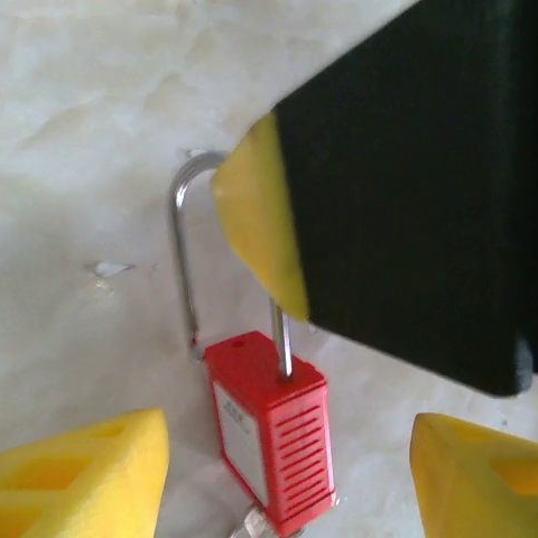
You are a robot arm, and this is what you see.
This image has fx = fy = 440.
[request] distance from fingertips to the red padlock at pixel column 271, row 430 in inches?
[reply] 0.8
